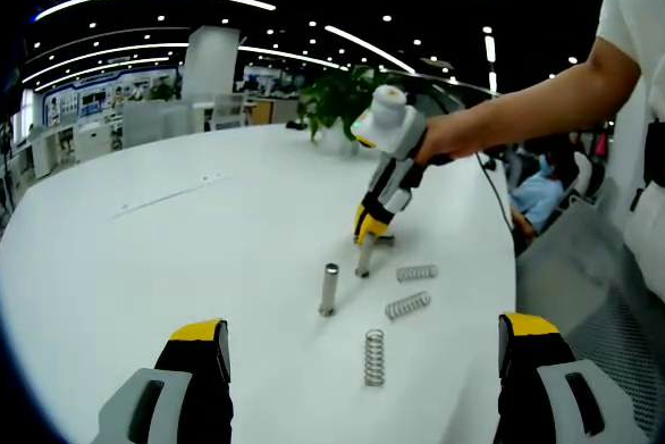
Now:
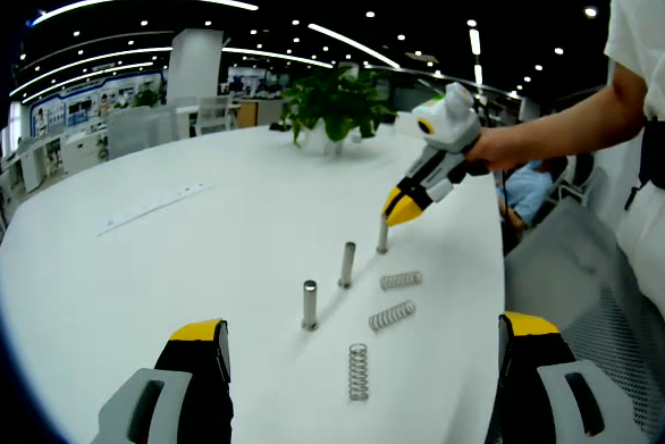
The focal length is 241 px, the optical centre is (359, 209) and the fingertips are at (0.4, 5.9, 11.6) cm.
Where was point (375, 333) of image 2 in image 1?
[391, 321]
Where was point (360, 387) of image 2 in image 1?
[375, 373]
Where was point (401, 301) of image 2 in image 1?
[416, 292]
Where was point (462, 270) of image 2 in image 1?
[475, 265]
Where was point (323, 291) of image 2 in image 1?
[341, 279]
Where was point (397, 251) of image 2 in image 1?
[413, 245]
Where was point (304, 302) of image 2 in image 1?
[323, 286]
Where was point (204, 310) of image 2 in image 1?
[215, 303]
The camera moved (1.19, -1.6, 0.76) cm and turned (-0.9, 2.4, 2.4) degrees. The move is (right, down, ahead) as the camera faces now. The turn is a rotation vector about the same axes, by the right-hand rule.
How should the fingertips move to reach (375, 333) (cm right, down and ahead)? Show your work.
In image 1: (391, 321)
Lens distortion: too large to triangulate
Estimated depth ≈ 22.1 cm
Right of the camera ≈ 1.5 cm
Down from the camera ≈ 12.5 cm
Offset = (right, down, depth) - fingertips = (1.5, 12.5, 22.1) - (0.4, 5.9, 11.6) = (1.1, 6.6, 10.5) cm
Between the fingers? no
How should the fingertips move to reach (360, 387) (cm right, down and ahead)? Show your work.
In image 1: (375, 373)
Lens distortion: too large to triangulate
Estimated depth ≈ 16.4 cm
Right of the camera ≈ 0.0 cm
Down from the camera ≈ 15.2 cm
Offset = (right, down, depth) - fingertips = (0.0, 15.2, 16.4) - (0.4, 5.9, 11.6) = (-0.4, 9.3, 4.8) cm
Between the fingers? no
